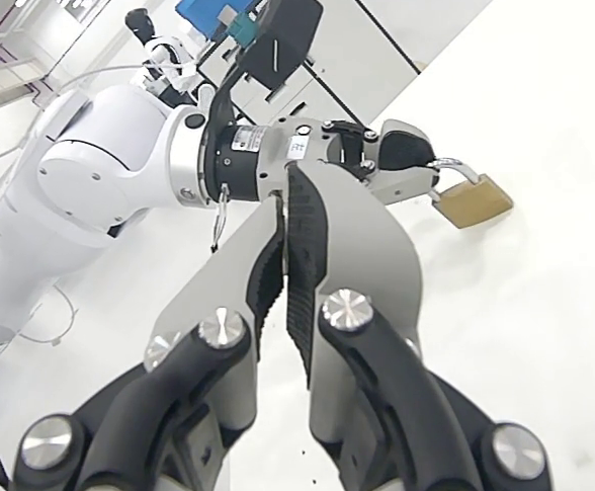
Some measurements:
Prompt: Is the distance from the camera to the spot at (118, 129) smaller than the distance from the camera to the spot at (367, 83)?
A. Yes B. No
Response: A

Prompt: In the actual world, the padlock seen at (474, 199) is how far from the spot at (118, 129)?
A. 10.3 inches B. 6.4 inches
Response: A

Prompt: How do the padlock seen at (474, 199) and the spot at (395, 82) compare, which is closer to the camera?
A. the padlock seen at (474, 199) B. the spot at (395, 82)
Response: A

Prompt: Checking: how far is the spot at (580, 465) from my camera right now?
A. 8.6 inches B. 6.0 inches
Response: A

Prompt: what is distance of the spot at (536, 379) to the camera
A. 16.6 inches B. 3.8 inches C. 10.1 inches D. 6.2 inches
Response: C

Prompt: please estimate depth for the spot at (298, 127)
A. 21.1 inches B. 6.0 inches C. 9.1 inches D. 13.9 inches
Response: D

